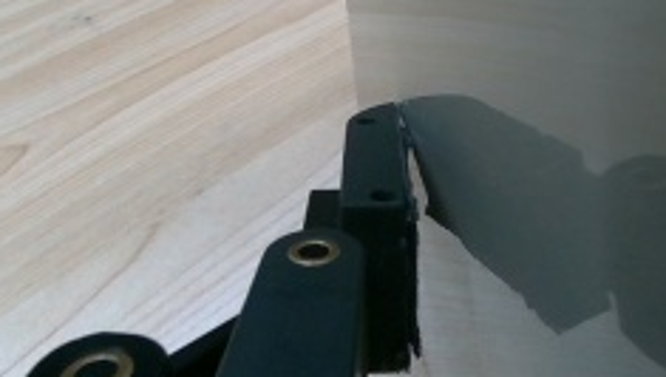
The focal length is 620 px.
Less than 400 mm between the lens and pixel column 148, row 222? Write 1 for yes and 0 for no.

1

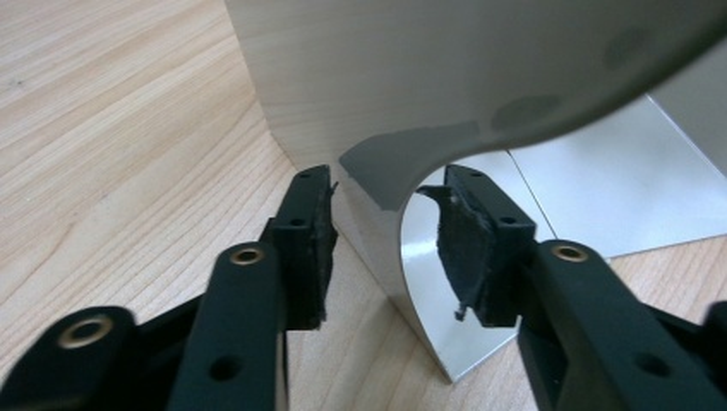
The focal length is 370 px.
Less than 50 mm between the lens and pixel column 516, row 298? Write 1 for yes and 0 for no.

0

